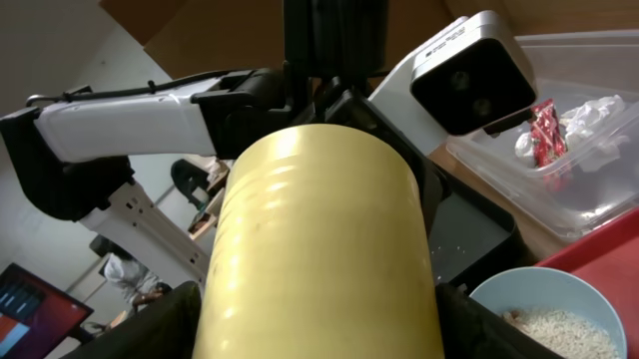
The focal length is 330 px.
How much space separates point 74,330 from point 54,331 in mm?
60

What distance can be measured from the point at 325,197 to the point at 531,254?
1.167 ft

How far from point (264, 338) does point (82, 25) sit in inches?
109.37

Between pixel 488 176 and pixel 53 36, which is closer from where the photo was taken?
pixel 488 176

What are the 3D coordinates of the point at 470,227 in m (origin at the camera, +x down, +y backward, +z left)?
(0.065, -0.428, -0.205)

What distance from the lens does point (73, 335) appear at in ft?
3.992

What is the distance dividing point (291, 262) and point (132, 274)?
2641mm

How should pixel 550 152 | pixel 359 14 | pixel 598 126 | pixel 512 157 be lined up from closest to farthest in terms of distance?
pixel 359 14
pixel 598 126
pixel 550 152
pixel 512 157

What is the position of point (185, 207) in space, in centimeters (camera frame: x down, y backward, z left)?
(22.8, -252.0, 102.3)

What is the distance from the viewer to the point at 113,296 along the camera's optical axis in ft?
8.823

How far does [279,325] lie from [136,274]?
264.3 cm

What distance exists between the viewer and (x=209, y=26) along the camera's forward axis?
833 millimetres

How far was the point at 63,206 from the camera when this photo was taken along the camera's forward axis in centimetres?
33.0

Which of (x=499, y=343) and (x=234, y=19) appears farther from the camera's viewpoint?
(x=234, y=19)

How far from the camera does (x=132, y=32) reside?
83.4cm

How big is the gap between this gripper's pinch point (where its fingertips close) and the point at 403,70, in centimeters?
13.1

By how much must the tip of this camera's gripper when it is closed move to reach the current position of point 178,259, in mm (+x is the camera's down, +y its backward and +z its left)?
(65, -301, 169)

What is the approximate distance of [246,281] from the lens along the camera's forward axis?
0.248 ft

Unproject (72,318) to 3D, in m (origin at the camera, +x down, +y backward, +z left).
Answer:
(0.528, -1.207, 0.920)

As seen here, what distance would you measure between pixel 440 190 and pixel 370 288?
11.0 centimetres

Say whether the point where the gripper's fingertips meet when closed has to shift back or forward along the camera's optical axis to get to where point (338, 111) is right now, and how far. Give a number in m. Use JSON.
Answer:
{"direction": "forward", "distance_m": 0.061}

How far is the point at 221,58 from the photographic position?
86.3cm

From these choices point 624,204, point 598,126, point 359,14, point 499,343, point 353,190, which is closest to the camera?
point 499,343

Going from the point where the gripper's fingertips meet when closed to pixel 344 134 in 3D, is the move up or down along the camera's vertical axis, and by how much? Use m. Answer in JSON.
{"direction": "up", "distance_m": 0.048}

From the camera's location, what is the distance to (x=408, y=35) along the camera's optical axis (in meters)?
0.785

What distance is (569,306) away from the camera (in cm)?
27.2

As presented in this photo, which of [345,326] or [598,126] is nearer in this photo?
[345,326]
